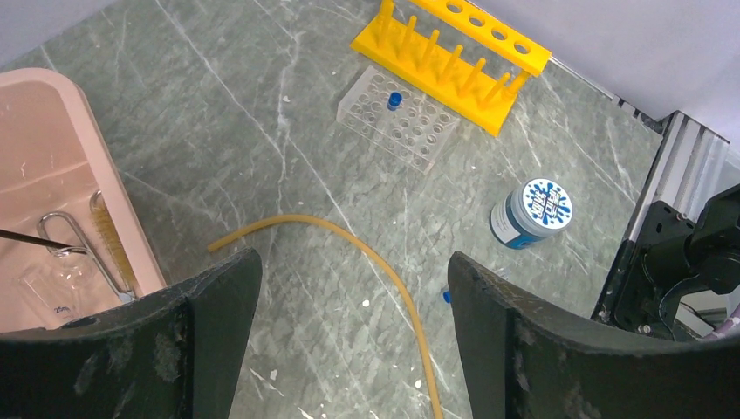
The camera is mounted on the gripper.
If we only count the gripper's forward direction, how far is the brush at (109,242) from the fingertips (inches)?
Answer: Still 5.0 inches.
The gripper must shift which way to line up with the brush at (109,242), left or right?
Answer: Left.
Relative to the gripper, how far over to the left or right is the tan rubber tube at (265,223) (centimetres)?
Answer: Best guess: 10.6 centimetres to the left.
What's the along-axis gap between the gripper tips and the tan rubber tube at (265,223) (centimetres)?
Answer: Close to 16.3 centimetres.
